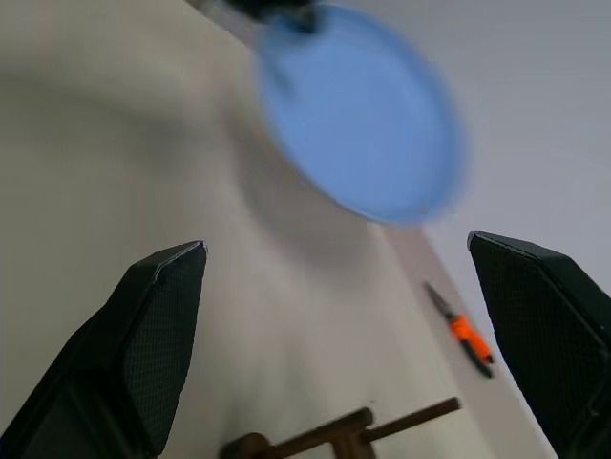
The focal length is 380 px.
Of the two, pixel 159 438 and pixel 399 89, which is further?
pixel 399 89

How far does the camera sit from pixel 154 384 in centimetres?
6.7

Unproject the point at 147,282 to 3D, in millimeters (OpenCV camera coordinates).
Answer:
(-29, 10, 70)

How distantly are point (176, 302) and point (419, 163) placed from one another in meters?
0.280

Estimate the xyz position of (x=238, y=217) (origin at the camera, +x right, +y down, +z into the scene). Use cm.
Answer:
(-5.2, -0.9, 31.4)

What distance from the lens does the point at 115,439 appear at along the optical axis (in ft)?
0.202

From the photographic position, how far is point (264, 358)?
0.253 meters

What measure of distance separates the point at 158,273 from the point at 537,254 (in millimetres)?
76

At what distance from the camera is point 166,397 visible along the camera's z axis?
0.072 m

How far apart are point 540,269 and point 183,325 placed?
0.243 feet

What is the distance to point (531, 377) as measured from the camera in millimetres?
75

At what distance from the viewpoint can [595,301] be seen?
2.49 inches

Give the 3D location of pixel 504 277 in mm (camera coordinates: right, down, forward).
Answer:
(46, 11, 84)

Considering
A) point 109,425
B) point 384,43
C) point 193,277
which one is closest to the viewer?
point 109,425

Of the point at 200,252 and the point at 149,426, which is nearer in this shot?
the point at 149,426

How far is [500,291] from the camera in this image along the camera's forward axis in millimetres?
86

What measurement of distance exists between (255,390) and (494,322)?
0.178 m

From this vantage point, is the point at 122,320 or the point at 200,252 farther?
the point at 200,252

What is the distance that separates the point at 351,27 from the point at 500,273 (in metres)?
0.284

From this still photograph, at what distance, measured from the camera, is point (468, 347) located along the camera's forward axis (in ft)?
1.641

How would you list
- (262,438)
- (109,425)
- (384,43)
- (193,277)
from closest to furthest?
(109,425) < (193,277) < (262,438) < (384,43)

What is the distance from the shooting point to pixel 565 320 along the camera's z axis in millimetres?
65

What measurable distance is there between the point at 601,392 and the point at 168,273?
3.06 inches
